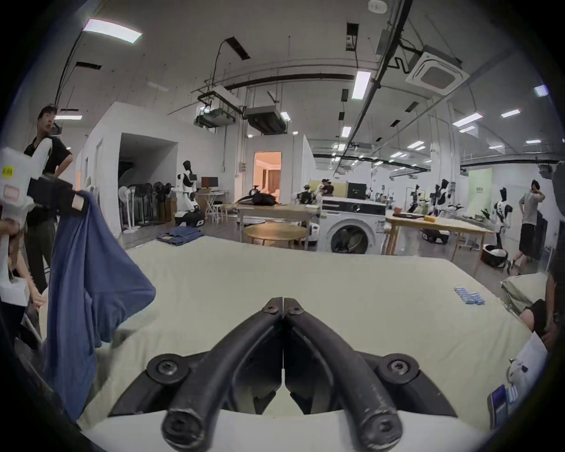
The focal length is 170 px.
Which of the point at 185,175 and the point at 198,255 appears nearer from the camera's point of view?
the point at 198,255

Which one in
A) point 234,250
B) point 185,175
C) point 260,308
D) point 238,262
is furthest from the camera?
point 185,175

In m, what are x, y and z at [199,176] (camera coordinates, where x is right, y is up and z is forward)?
(-2.818, 1.700, 5.120)

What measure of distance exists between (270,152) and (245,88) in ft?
9.230

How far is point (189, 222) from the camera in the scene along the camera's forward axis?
11.028 feet

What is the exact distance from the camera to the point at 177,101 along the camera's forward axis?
185.80 inches

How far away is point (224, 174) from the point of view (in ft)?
19.568

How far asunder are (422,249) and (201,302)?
13.649 feet

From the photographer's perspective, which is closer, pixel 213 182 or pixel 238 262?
pixel 238 262

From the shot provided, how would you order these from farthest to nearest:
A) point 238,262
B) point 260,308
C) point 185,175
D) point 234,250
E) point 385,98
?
point 385,98 > point 185,175 > point 234,250 > point 238,262 > point 260,308

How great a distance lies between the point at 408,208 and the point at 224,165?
25.021 feet

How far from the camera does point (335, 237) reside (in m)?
1.434

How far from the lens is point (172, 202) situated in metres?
4.136

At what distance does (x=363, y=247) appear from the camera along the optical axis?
1.403 meters

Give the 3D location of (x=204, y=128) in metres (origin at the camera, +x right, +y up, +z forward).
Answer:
(-2.963, 3.738, 5.258)

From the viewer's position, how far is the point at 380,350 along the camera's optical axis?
0.908ft

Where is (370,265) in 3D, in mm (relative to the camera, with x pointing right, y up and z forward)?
(446, -200, 753)

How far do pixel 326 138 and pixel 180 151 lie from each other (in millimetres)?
7026

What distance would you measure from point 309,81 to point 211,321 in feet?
23.927

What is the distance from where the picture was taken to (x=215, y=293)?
499 mm

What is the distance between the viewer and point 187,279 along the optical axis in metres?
0.558

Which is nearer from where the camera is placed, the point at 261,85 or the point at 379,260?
the point at 379,260

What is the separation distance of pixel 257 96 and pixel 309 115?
2.983 m
